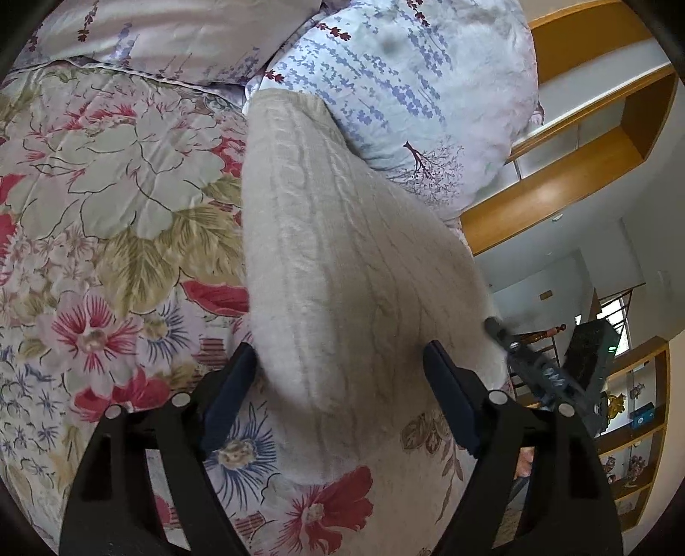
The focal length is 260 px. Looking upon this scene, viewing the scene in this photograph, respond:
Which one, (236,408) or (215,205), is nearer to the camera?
(236,408)

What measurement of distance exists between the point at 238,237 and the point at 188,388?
0.088 m

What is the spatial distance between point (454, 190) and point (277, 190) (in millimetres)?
289

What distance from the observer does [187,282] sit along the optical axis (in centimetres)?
10.7

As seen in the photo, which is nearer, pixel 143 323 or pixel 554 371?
pixel 143 323

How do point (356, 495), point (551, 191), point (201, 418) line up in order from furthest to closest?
point (551, 191), point (356, 495), point (201, 418)

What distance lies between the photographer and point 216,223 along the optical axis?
0.134m

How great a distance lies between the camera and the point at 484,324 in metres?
0.233

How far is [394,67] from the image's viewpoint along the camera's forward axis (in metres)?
0.180

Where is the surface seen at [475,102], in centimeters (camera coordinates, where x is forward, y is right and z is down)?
(23.2, 16.2, -21.2)

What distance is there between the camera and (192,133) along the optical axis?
5.31 inches

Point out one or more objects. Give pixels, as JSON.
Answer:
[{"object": "floral bedspread", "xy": [107, 214]}, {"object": "cream cable-knit sweater", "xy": [343, 274]}]

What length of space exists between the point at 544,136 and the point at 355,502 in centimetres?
86.1

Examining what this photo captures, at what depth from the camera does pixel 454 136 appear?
0.258 metres

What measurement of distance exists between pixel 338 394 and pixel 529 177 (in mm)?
1798

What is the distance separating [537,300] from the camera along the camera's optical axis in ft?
11.916

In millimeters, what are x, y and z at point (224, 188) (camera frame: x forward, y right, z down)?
(146, -72, -57)

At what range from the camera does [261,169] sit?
0.125 m
